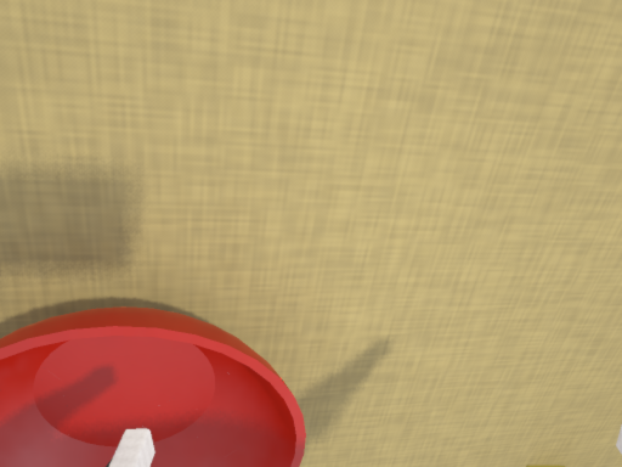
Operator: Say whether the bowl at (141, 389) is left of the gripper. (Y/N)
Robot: Y.
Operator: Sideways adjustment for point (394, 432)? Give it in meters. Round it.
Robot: For point (394, 432): 0.02 m right.
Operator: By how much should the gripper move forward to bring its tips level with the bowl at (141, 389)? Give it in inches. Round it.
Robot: About 2 in.
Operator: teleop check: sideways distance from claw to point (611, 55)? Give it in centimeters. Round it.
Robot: About 7 cm right.
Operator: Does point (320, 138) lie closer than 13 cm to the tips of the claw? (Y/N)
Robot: Y.
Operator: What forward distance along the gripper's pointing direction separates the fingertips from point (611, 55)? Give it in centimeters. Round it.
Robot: Roughly 8 cm.
